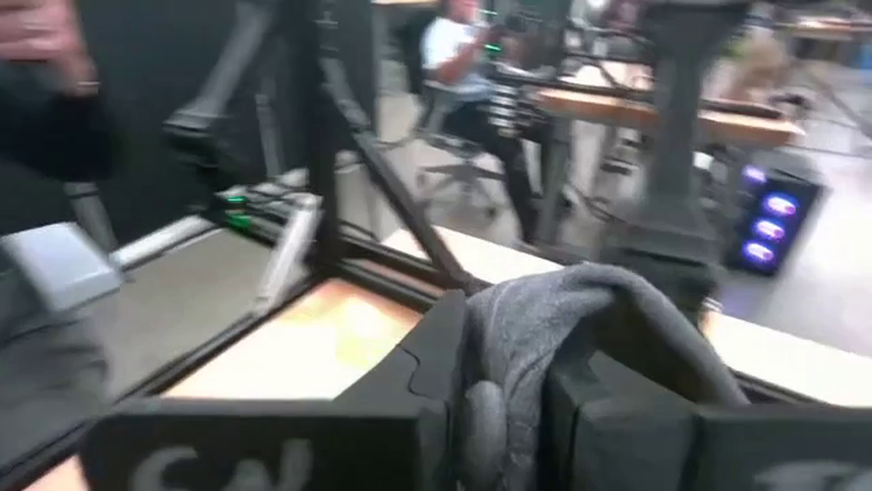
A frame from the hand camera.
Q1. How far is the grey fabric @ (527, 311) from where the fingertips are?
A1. Roughly 2.6 cm.

